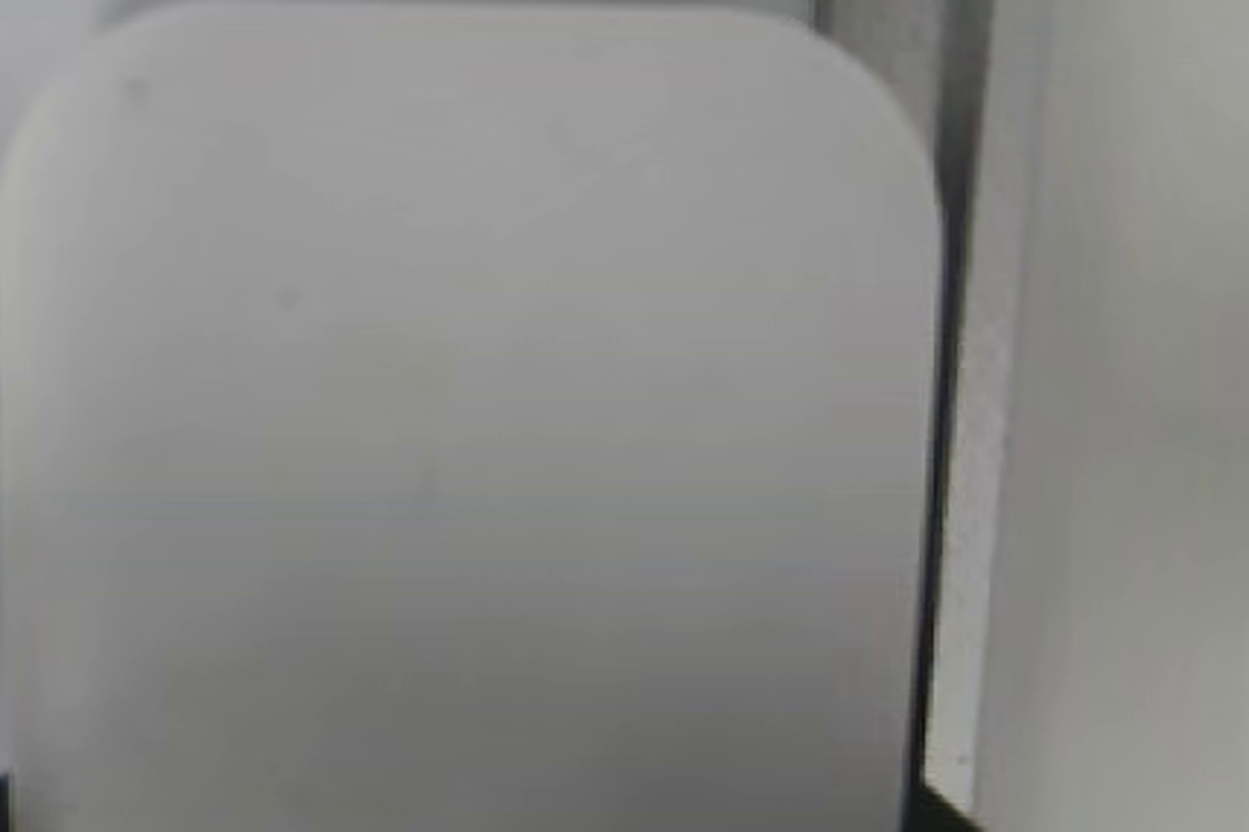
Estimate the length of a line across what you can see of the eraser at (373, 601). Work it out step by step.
True size ≈ 6.0 cm
Endpoints: (1, 601), (917, 601)
Size in the image = 917 − 1 = 916 px
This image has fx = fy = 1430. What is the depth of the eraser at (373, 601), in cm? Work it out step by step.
Depth = focal length × true size / size in the image = 1430 × 6.0 / 916 = 9.4 cm
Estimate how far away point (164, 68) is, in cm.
8.9
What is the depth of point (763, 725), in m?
0.10
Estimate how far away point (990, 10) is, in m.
0.13
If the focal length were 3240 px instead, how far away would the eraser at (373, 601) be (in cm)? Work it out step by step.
Depth = focal length × true size / size in the image = 3240 × 6.0 / 916 = 21.2 cm
